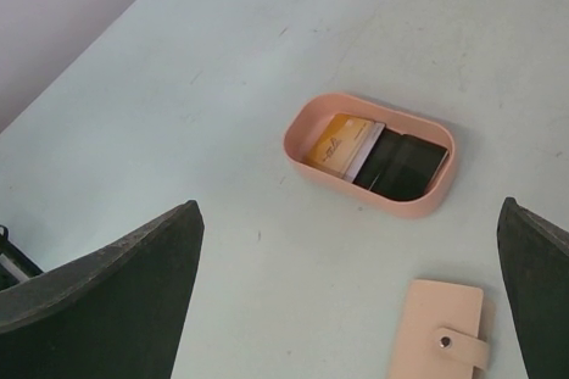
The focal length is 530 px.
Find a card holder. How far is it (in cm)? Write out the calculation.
Pixel: (441, 347)
Opposite edges: (396, 336), (489, 359)
Apparent size = sqrt((489 - 396)^2 + (359 - 336)^2) = 96 px
Actual size: about 7.9 cm
Distance from the camera = focal length * actual size / apparent size = 530 * 7.9 / 96 = 43.6 cm
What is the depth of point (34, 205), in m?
0.692
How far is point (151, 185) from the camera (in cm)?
65.7
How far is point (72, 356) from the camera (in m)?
0.079
